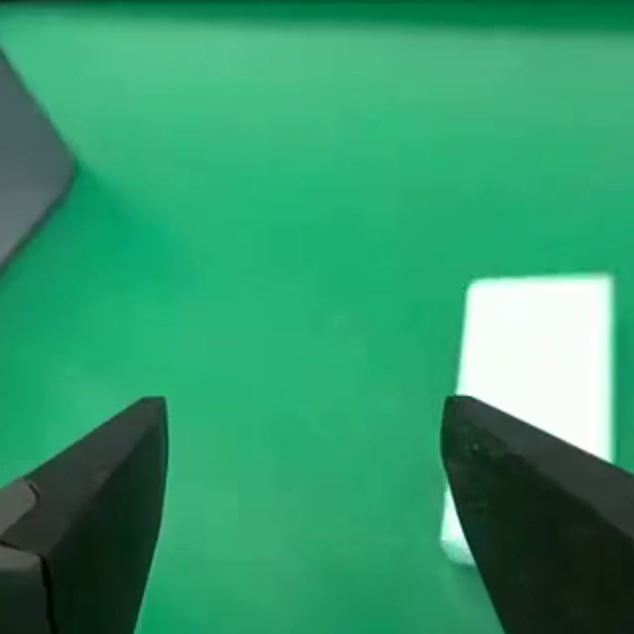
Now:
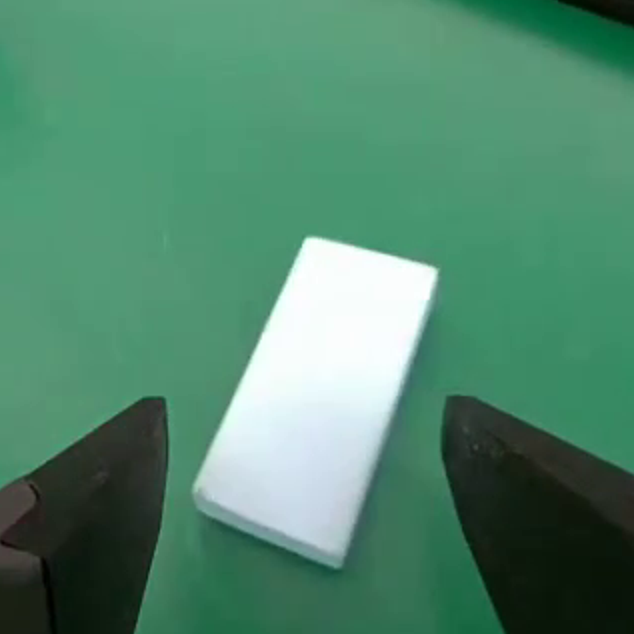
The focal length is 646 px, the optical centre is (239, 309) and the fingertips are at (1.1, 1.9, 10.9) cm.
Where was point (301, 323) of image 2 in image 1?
[493, 363]
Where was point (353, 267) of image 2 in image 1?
[524, 296]
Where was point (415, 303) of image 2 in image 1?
[596, 312]
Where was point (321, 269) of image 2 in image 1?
[494, 306]
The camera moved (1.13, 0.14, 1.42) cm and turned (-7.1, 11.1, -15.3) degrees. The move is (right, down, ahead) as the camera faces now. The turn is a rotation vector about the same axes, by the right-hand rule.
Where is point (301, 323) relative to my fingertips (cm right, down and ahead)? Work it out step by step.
In image 1: (493, 363)
Lens distortion: small
With the camera's turn undone = (493, 363) rotated by (7.1, -11.1, 15.3) degrees = (346, 328)
Disparity in x = 346 - 301 = 45 px
Pixels from centre = 346 - 239 = 107 px
Depth = (focal length * move right - pixels from centre * move ahead) / disparity = (646 * 1.13 - 107 * 1.42) / 45 = (729.98 - 151.94) / 45 = 578.04 / 45 = 12.8 cm
Right of the camera = (x - centre x) * depth / focal length = (301 - 239) * 12.8 / 646 = 1.2 cm
Down from the camera = (y - centre y) * depth / focal length = (323 - 309) * 12.8 / 646 = 0.3 cm
Offset = (right, down, depth) - fingertips = (1.2, 0.3, 12.8) - (1.1, 1.9, 10.9) = (0.1, -1.6, 1.9) cm
Between the fingers? no
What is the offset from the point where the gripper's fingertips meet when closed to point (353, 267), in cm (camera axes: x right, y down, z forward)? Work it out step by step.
In image 1: (524, 296)
Lens distortion: small
With the camera's turn undone = (524, 296) rotated by (7.1, -11.1, 15.3) degrees = (391, 275)
Disparity in x = 391 - 353 = 38 px
Pixels from centre = 391 - 239 = 152 px
Depth = (focal length * move right - pixels from centre * move ahead) / disparity = (646 * 1.13 - 152 * 1.42) / 38 = (729.98 - 215.84) / 38 = 514.14 / 38 = 13.5 cm
Right of the camera = (x - centre x) * depth / focal length = (353 - 239) * 13.5 / 646 = 2.4 cm
Down from the camera = (y - centre y) * depth / focal length = (267 - 309) * 13.5 / 646 = -0.9 cm
Offset = (right, down, depth) - fingertips = (2.4, -0.9, 13.5) - (1.1, 1.9, 10.9) = (1.3, -2.8, 2.6) cm
Between the fingers? no
